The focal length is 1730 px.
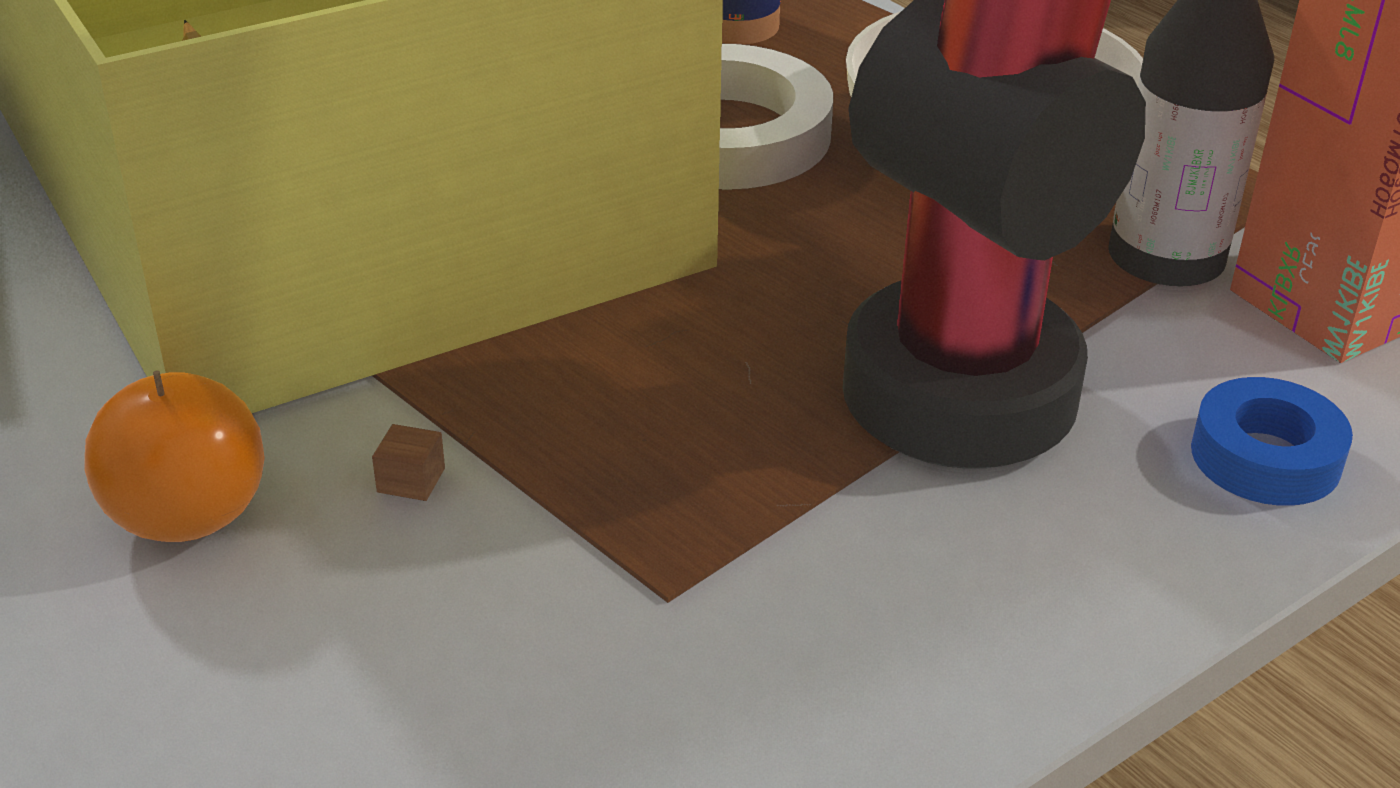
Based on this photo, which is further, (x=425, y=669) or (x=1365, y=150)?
(x=1365, y=150)

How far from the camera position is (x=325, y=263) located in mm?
711

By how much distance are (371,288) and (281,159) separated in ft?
0.251

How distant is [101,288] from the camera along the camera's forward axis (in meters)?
0.796

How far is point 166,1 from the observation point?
101.1 centimetres

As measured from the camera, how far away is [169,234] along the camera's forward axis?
0.668 meters

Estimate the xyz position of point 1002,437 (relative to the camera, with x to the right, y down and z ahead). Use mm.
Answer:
(121, 17, 696)

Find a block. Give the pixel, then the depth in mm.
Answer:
[408, 462], 682 mm

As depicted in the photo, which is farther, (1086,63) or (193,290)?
(193,290)

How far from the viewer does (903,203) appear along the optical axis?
2.865ft

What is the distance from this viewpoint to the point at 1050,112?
0.612 m

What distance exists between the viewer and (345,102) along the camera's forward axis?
2.217 ft

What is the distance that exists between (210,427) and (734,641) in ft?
0.688

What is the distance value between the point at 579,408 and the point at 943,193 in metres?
0.187

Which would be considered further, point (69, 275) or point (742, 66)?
point (742, 66)

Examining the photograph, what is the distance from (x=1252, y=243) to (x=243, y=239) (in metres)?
0.449

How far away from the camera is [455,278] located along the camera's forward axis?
29.52 inches

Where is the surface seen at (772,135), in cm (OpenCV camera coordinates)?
(3.7, -13.1, 87.8)
